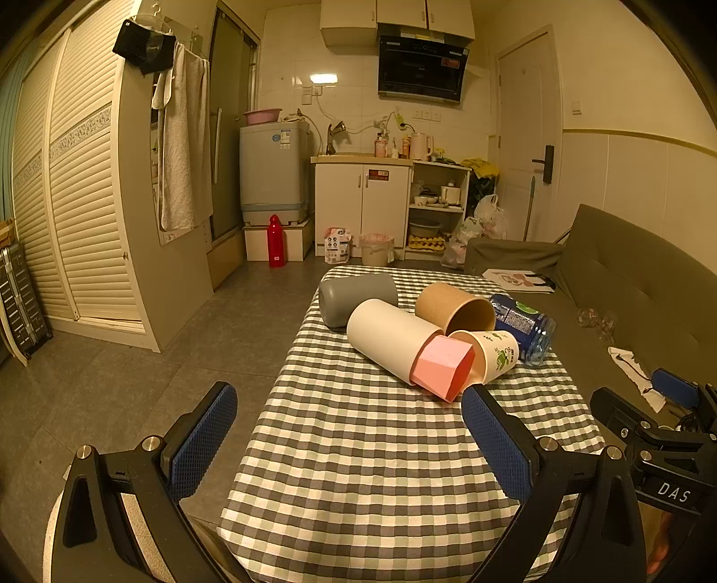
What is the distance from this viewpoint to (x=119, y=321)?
104.6 cm

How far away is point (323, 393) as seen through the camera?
28.7 centimetres

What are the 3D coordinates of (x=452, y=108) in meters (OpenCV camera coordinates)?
(0.921, -1.749, 1.849)

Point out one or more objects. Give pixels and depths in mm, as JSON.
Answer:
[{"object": "brown paper cup", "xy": [455, 305], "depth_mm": 308}, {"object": "blue plastic bottle", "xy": [527, 328], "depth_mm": 309}, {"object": "checked table", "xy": [359, 471], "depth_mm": 205}, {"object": "leaf-print paper cup", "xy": [498, 354], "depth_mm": 265}, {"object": "white cup", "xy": [388, 334], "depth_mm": 293}, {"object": "pink faceted cup", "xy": [444, 368], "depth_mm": 248}]

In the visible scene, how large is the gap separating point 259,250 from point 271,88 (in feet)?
5.093

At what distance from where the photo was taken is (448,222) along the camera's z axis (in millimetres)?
2170

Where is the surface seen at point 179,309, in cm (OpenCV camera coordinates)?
(-86.2, 1.3, 122.5)

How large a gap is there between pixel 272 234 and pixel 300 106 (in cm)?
124.0

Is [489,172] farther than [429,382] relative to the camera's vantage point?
Yes

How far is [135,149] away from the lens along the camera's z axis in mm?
718

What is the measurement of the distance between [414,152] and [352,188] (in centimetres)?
60.7

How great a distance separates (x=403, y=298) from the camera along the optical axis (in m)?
0.488

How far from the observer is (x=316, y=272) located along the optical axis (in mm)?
1896

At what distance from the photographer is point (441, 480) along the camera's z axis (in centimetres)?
19.3

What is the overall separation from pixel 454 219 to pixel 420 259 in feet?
1.609

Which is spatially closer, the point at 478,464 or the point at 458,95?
the point at 478,464

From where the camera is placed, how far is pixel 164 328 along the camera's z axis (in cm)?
109.4

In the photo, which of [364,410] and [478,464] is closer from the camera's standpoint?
[478,464]
